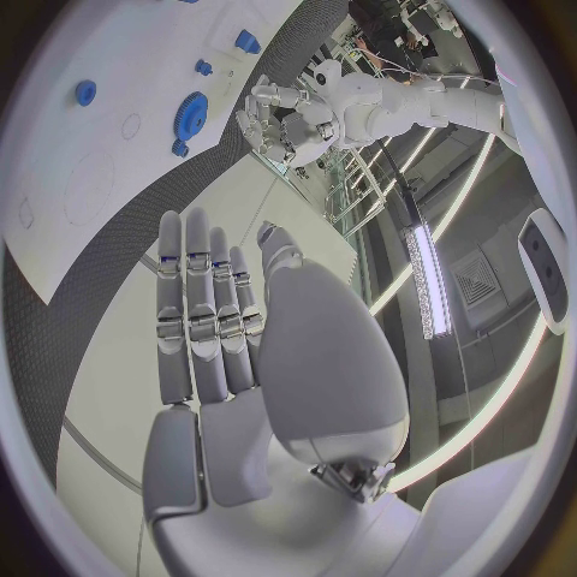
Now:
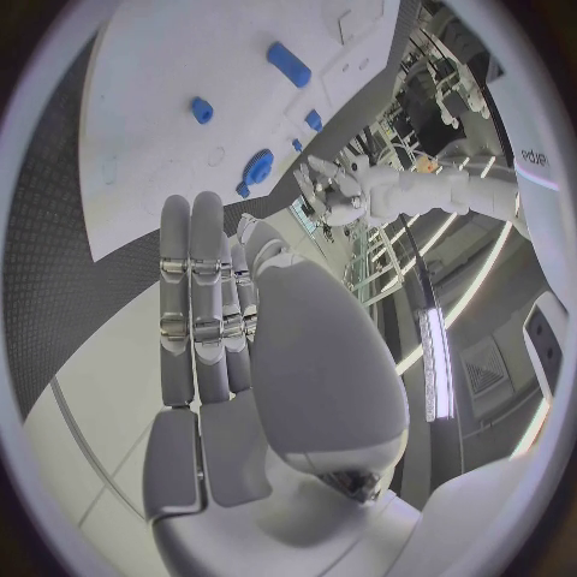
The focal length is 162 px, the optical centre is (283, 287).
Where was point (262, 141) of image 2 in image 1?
[186, 85]
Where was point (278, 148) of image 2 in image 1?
[210, 86]
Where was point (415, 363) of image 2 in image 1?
[406, 281]
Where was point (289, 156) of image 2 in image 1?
[228, 92]
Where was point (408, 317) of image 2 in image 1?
[394, 238]
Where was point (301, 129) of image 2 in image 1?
[233, 56]
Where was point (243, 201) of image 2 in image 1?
[184, 162]
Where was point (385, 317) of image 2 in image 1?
[371, 242]
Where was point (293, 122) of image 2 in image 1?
[221, 50]
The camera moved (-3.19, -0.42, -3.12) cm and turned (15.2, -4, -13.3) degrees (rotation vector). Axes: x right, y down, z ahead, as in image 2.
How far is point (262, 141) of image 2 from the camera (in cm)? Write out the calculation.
Match in image 1: (186, 85)
Lens distortion: too large to triangulate
Depth by eye ≈ 19.9 cm
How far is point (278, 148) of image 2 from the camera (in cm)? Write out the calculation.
Match in image 1: (210, 86)
Lens distortion: too large to triangulate
Depth by eye ≈ 24.4 cm
